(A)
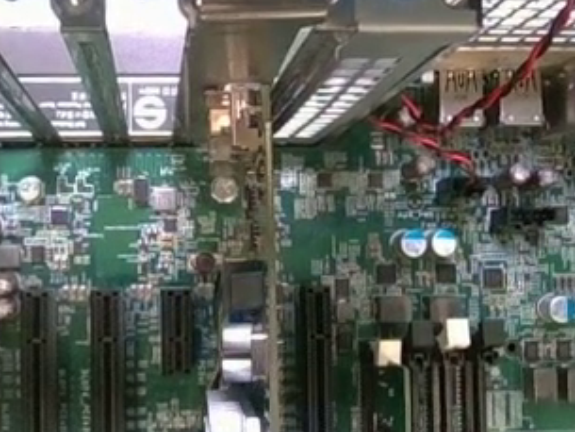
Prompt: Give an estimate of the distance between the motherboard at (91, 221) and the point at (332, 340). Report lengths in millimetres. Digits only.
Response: 81

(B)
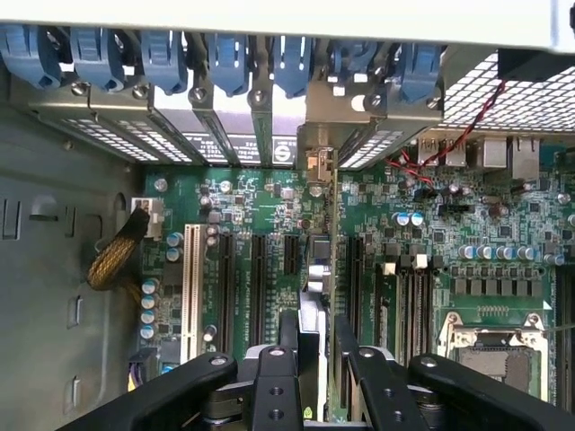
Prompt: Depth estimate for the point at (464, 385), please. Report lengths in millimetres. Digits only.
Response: 89

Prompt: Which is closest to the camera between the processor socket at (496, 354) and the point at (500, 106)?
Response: point at (500, 106)

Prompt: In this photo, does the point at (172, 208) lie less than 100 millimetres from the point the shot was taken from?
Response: Nope.

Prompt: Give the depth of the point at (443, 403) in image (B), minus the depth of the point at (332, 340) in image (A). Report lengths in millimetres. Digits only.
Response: -132

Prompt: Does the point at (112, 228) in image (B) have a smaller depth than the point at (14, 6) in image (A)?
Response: Nope.

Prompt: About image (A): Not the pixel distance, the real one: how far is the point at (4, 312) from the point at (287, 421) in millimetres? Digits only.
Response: 90

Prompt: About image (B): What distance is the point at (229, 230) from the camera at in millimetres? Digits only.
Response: 229

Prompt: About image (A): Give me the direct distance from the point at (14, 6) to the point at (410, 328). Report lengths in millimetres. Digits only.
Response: 146

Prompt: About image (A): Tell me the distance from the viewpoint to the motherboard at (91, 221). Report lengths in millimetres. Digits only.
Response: 219

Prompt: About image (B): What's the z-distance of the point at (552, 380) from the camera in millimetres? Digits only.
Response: 233

